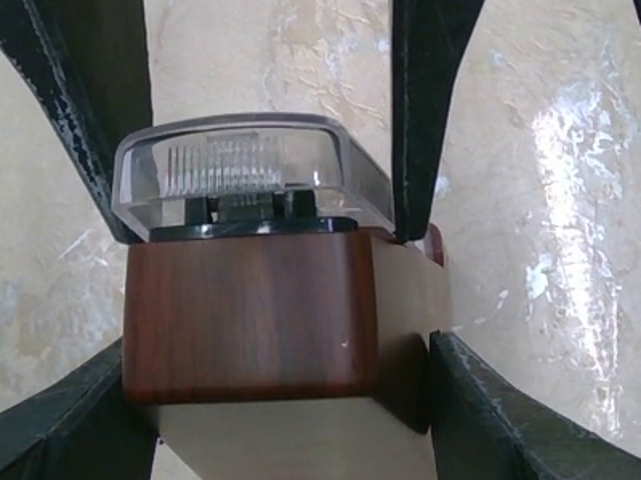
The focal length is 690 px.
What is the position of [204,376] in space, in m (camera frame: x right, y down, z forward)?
(-0.016, 0.019, 0.098)

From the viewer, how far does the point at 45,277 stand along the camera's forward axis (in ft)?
1.041

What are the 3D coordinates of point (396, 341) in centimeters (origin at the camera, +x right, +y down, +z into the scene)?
(1.3, 1.7, 11.4)

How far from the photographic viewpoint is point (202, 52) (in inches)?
13.50

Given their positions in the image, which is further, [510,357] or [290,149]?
[510,357]

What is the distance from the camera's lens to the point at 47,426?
9.3 cm

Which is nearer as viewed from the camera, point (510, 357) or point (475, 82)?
point (510, 357)

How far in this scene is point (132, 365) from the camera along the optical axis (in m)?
0.102

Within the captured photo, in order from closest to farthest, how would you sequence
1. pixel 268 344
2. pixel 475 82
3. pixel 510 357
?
pixel 268 344 → pixel 510 357 → pixel 475 82

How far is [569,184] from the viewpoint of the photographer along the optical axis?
30.7 cm

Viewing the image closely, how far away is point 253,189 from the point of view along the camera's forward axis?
0.103m

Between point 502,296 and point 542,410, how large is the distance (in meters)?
0.203

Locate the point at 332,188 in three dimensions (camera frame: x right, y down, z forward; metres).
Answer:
(0.002, -0.008, 0.105)

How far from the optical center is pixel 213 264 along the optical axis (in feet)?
0.332

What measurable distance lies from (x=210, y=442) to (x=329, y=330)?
1.30 inches

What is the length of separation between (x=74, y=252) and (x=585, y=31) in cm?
26.3

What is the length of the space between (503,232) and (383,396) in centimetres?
21.5

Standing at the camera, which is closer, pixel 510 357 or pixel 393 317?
pixel 393 317

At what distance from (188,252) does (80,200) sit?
9.58 inches

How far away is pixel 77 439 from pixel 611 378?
0.804 feet

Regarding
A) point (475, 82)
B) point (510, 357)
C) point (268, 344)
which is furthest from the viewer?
point (475, 82)

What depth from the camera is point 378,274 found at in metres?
0.107

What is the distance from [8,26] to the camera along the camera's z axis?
10.3 cm
